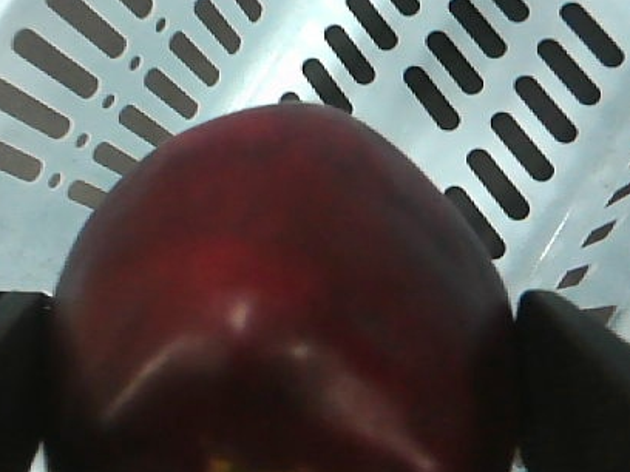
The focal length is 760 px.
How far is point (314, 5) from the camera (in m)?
0.336
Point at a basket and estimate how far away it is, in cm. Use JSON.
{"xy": [538, 20], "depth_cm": 31.4}
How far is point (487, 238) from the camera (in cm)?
29.6
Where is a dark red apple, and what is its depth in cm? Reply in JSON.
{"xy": [284, 321], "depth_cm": 9.1}
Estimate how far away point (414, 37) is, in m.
0.326
